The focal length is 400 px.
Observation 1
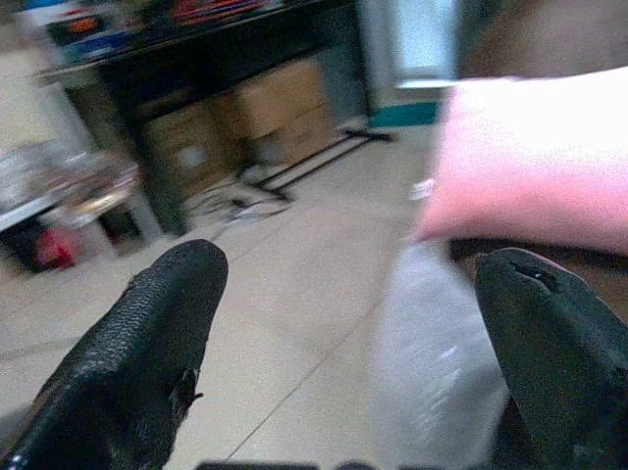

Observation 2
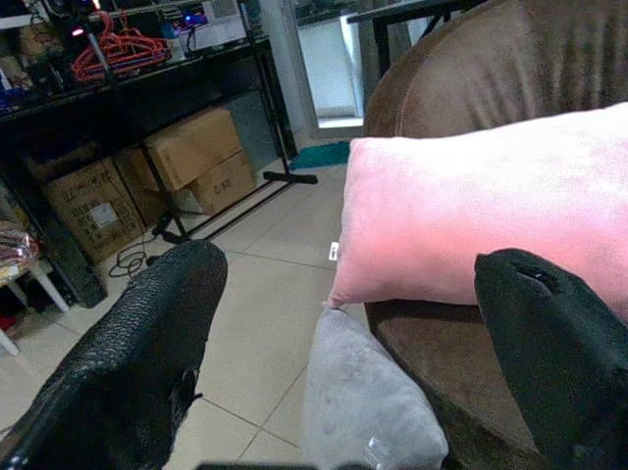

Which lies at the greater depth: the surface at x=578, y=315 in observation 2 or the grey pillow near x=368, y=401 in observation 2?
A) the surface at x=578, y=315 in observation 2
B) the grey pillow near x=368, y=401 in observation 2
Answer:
B) the grey pillow near x=368, y=401 in observation 2
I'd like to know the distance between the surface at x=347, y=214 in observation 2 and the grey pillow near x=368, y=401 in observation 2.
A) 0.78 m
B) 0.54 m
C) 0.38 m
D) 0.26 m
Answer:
D) 0.26 m
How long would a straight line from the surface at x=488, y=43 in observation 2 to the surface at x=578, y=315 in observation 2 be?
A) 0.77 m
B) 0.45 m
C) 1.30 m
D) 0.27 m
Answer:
A) 0.77 m
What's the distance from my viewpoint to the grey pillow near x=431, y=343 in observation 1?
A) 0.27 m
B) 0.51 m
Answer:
B) 0.51 m
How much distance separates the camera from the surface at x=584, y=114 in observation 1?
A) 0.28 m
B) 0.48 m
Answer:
B) 0.48 m
